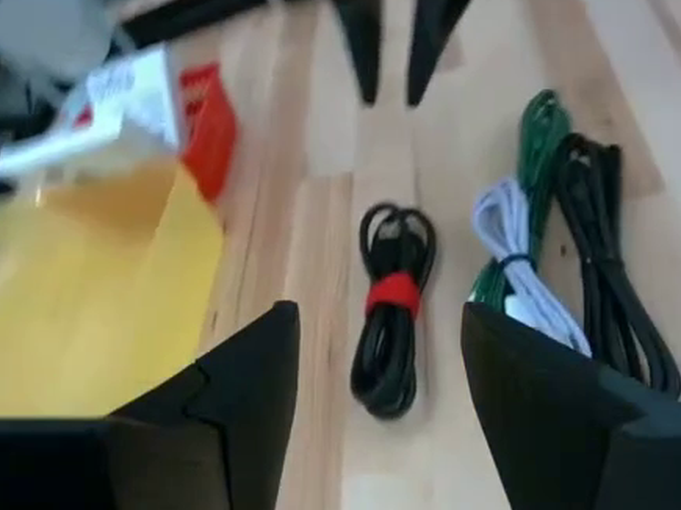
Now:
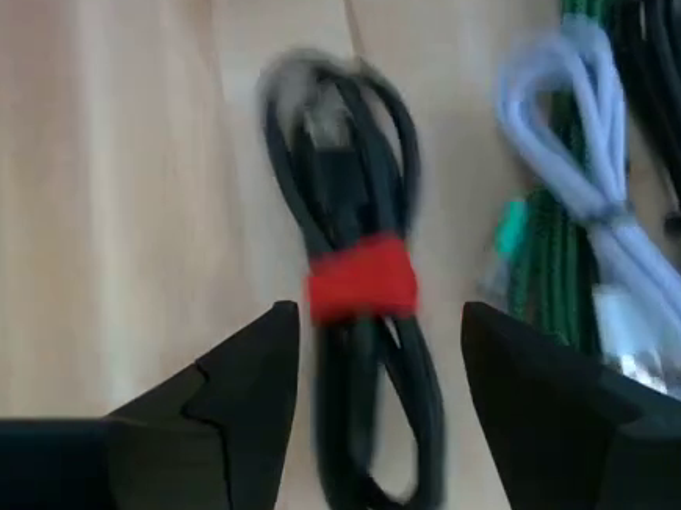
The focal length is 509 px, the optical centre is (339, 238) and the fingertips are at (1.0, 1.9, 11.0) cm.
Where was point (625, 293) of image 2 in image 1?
[515, 296]
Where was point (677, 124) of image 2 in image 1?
[571, 220]
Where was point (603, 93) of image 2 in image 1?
[511, 203]
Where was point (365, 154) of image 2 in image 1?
[401, 240]
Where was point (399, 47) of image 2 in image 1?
[439, 202]
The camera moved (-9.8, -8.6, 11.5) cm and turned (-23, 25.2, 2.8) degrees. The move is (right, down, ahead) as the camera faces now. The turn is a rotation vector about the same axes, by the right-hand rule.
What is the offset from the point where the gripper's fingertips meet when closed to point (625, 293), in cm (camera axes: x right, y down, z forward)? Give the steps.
Match in image 1: (515, 296)
Lens distortion: small
With the camera's turn undone = (515, 296) rotated by (23, -25.2, -2.8) degrees = (281, 83)
Disparity in x = 281 - 625 = -344 px
Pixels from centre = 281 - 339 = -58 px
Depth = (focal length * move right - pixels from centre * move ahead) / disparity = (509 * (-9.8) - (-58) * 11.5) / (-344) = (-4988.2 - (-667)) / (-344) = -4321.2 / (-344) = 12.6 cm
Right of the camera = (x - centre x) * depth / focal length = (625 - 339) * 12.6 / 509 = 7.1 cm
Down from the camera = (y - centre y) * depth / focal length = (293 - 238) * 12.6 / 509 = 1.4 cm
Offset = (right, down, depth) - fingertips = (7.1, 1.4, 12.6) - (1.0, 1.9, 11.0) = (6.1, -0.5, 1.6) cm
Between the fingers? no
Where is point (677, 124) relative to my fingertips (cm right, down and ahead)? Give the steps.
Match in image 1: (571, 220)
Lens distortion: small
With the camera's turn undone = (571, 220) rotated by (23, -25.2, -2.8) degrees = (334, 3)
Disparity in x = 334 - 677 = -343 px
Pixels from centre = 334 - 339 = -5 px
Depth = (focal length * move right - pixels from centre * move ahead) / disparity = (509 * (-9.8) - (-5) * 11.5) / (-343) = (-4988.2 - (-57.5)) / (-343) = -4930.7 / (-343) = 14.4 cm
Right of the camera ≈ 9.7 cm
Down from the camera ≈ -3.3 cm
Offset = (right, down, depth) - fingertips = (9.7, -3.3, 14.4) - (1.0, 1.9, 11.0) = (8.7, -5.2, 3.4) cm
Between the fingers? no
